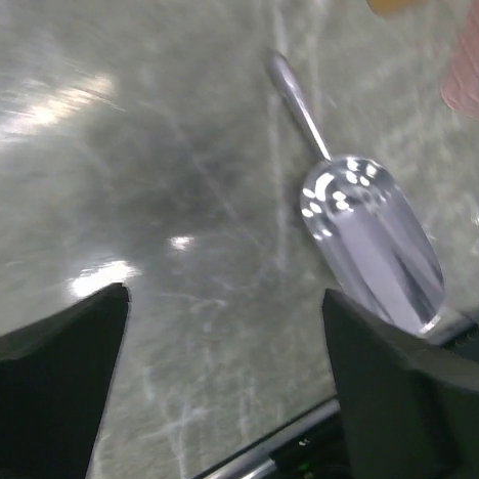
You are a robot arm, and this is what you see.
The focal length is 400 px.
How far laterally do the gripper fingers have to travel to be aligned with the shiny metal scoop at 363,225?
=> 80 millimetres right
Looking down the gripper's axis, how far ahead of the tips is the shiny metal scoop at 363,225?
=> approx. 88 millimetres
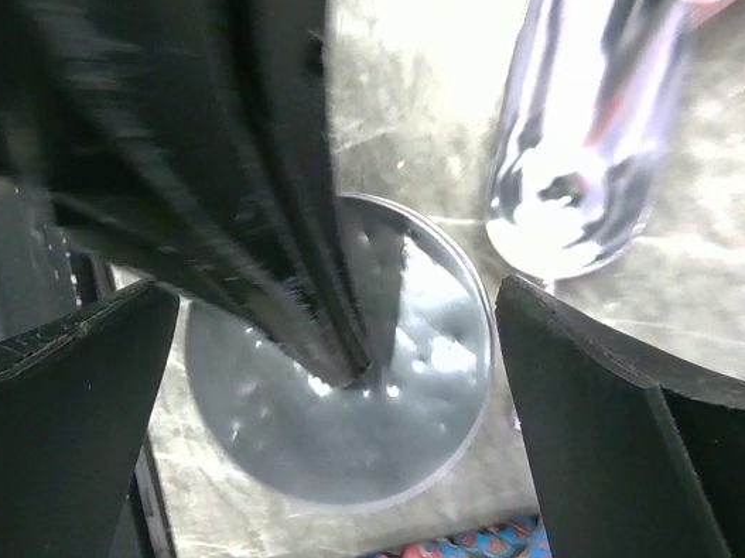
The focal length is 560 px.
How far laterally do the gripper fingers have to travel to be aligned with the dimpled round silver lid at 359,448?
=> 7 millimetres right
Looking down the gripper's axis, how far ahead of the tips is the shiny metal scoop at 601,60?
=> approx. 72 millimetres
